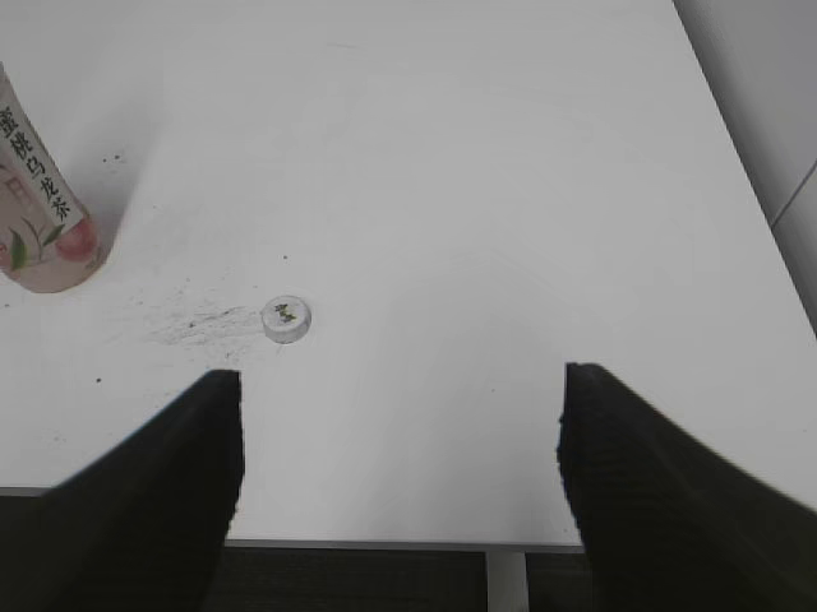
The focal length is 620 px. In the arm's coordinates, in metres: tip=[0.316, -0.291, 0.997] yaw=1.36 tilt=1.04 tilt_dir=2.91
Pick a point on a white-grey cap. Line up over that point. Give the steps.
White-grey cap: at (285, 318)
Going straight down, the gripper lands at: (380, 605)
Error right in the picture ≈ -0.062 m
Error up in the picture ≈ 0.160 m
Picture right, in the arm's axes = (cos(yaw), sin(yaw)) = (cos(1.36), sin(1.36)) = (0.209, 0.978)
Picture up, in the arm's axes = (-sin(yaw), cos(yaw)) = (-0.978, 0.209)
Move = error right × picture right + error up × picture up = -0.062 × (0.209, 0.978) + 0.160 × (-0.978, 0.209) = (-0.169, -0.027) m
Target = tip + move = (0.316, -0.291) + (-0.169, -0.027) = (0.147, -0.318) m
Length of the move = √((-0.169)² + (-0.027)²) = 0.171 m
Already lined up (within 0.02 m)? 0.171 ≥ 0.02, so no
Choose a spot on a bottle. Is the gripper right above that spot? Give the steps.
Bottle: at (49, 245)
Going straight down, the gripper lands at: (380, 605)
Error right in the picture ≈ -0.206 m
Error up in the picture ≈ 0.196 m
Picture right, in the arm's axes = (cos(yaw), sin(yaw)) = (cos(1.36), sin(1.36)) = (0.209, 0.978)
Picture up, in the arm's axes = (-sin(yaw), cos(yaw)) = (-0.978, 0.209)
Move = error right × picture right + error up × picture up = -0.206 × (0.209, 0.978) + 0.196 × (-0.978, 0.209) = (-0.235, -0.161) m
Target = tip + move = (0.316, -0.291) + (-0.235, -0.161) = (0.081, -0.452) m
Length of the move = √((-0.235)² + (-0.161)²) = 0.285 m
Lined up (within 0.02 m)? 0.285 ≥ 0.02, so no
